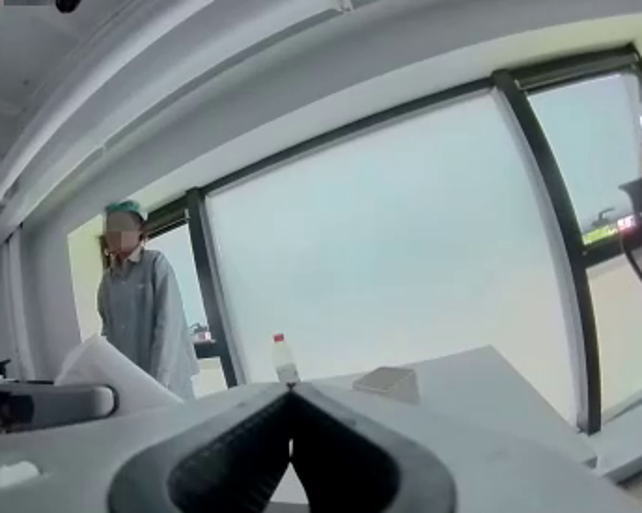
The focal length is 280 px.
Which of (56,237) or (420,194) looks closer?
(420,194)

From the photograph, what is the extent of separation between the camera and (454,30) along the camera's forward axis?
34.04 inches

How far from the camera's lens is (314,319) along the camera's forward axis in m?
1.359

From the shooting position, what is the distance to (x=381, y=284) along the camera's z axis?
1284 mm

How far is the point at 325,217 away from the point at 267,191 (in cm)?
34.9

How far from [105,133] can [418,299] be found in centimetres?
158.8

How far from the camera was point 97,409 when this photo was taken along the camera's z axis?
158 millimetres

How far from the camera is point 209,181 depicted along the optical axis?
4.668 feet

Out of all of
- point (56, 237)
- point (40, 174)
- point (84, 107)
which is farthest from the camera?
point (56, 237)

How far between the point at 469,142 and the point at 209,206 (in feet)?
4.545

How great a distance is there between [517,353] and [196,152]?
1698 millimetres

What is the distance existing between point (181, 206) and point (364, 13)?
4.313 feet

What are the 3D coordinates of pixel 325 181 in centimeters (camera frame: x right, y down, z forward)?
(2.6, -36.8, 136.6)

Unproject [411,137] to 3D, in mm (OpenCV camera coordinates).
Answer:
(439, -564, 1264)

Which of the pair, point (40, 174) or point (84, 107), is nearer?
point (84, 107)

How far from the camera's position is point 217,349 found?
137.9cm

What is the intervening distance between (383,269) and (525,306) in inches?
26.13

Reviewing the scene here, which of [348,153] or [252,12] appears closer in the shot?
[252,12]

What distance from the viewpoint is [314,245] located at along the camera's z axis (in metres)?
1.369

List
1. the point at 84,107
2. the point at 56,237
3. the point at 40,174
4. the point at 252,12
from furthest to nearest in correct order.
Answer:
the point at 56,237 → the point at 40,174 → the point at 84,107 → the point at 252,12

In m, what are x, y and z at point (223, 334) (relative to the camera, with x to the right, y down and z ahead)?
(-0.498, 0.408, 1.375)

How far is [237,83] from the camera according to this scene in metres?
1.076

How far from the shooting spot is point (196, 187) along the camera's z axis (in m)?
1.442
